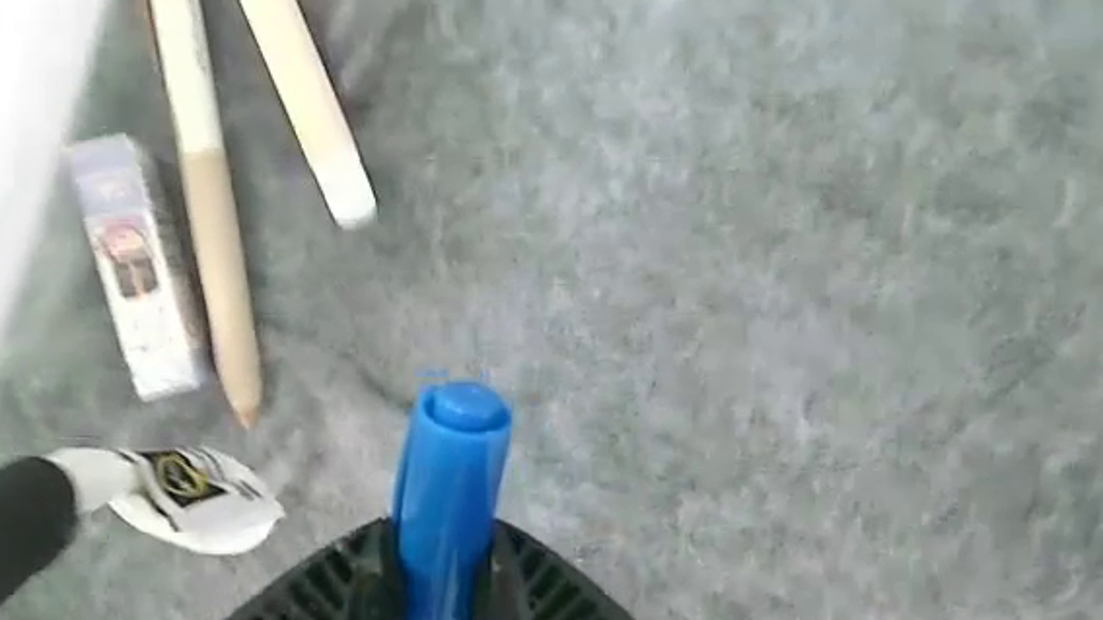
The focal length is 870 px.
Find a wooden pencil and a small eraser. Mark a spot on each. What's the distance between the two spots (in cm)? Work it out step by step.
Wooden pencil: pixel (205, 214), depth ~ 21.5 cm
Small eraser: pixel (135, 265), depth ~ 21.4 cm
Offset in the image plane ~ 2.1 cm
Depth offset = 21.5 - 21.4 = 0.1 cm
Distance = sqrt(offset in the image plane**2 + depth offset**2) = sqrt(2.1**2 + 0.1**2) = 2.1 cm
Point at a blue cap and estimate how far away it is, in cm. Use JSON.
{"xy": [444, 477], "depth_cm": 11.9}
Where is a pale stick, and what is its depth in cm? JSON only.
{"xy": [300, 76], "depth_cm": 21.0}
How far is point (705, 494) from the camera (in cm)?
22.8
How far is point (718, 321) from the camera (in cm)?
21.9
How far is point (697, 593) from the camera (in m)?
0.232
